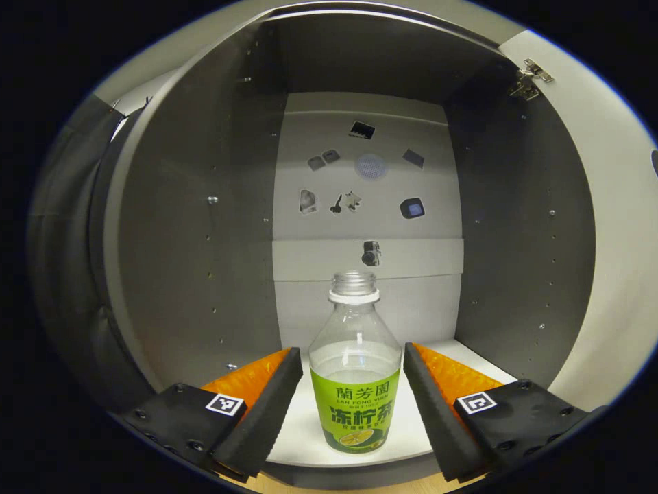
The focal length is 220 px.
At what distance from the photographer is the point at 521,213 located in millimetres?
210

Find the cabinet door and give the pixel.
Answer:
(607, 227)

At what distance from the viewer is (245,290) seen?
0.250 m

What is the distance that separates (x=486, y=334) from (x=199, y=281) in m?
0.408

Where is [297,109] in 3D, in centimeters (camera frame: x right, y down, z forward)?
(-7.7, -33.5, 38.4)

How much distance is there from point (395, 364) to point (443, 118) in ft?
1.802

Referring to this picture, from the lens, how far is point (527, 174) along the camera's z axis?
18.9 centimetres

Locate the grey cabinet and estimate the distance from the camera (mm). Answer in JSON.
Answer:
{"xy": [195, 227], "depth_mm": 159}

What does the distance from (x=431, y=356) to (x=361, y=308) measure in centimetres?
6.3

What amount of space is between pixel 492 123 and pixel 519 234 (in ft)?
0.715

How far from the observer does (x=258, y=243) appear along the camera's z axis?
1.003 feet

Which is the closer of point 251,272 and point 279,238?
point 251,272

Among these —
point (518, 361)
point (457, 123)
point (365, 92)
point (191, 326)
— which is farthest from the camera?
point (365, 92)

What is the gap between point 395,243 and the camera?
0.371m

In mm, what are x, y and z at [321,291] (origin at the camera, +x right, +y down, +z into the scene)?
(-14, 87, 369)

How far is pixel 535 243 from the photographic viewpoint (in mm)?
187

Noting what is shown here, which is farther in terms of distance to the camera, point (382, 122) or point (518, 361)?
point (382, 122)

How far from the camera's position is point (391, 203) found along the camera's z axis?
38.1cm

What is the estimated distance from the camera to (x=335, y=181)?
382 mm

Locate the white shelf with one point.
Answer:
(298,431)
